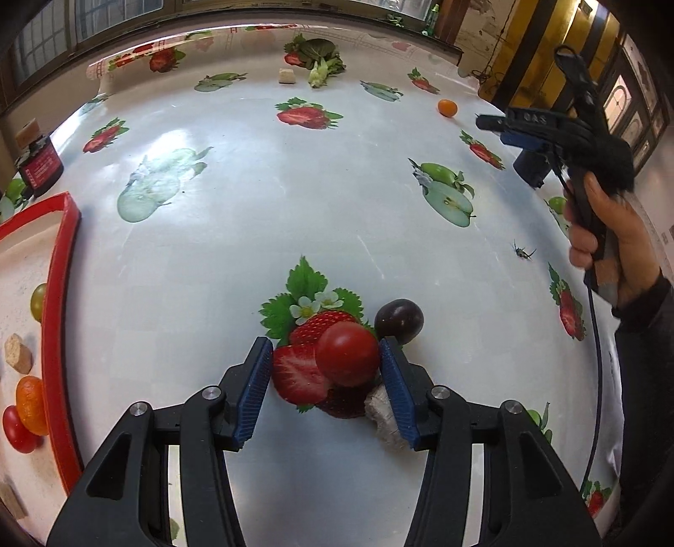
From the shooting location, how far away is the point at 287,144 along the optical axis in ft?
0.73

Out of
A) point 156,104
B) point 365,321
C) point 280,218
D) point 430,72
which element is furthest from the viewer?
point 430,72

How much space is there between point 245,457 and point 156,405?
5.5 cm

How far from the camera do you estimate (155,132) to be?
21.5 cm

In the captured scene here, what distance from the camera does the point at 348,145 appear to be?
23.4 cm

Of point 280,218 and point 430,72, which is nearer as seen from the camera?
point 280,218

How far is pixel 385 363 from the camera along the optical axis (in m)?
0.11

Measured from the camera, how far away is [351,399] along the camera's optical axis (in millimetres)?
125

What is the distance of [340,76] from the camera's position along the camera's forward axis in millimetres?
359

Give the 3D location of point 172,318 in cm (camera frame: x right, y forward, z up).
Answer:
(-8.6, 13.0, -2.4)

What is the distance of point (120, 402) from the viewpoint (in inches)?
3.88

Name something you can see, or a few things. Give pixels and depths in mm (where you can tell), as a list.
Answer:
- green grape [38,300]
- red tray [60,302]
- beige chunk [18,358]
- pale chunk [386,416]
- red tomato [347,354]: 108 mm
- table [261,202]: 180 mm

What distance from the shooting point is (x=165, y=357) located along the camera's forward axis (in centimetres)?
11.8

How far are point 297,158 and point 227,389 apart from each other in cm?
19.5

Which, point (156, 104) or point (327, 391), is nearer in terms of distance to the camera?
point (327, 391)

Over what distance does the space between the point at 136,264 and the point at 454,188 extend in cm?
28.8

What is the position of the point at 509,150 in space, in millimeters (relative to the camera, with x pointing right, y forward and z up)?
(344, 348, 232)

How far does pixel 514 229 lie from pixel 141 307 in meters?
0.34
